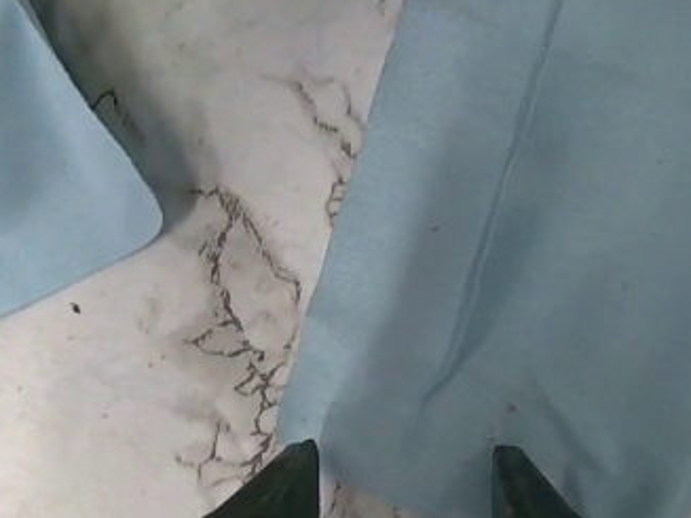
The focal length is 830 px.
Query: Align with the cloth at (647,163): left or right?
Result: right
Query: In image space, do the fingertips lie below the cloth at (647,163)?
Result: yes
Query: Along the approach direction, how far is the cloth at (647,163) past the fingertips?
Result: around 31 millimetres
